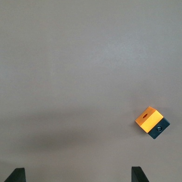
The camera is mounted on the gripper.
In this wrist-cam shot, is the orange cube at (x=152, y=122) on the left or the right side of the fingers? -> Right
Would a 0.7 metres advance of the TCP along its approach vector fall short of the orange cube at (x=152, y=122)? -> No
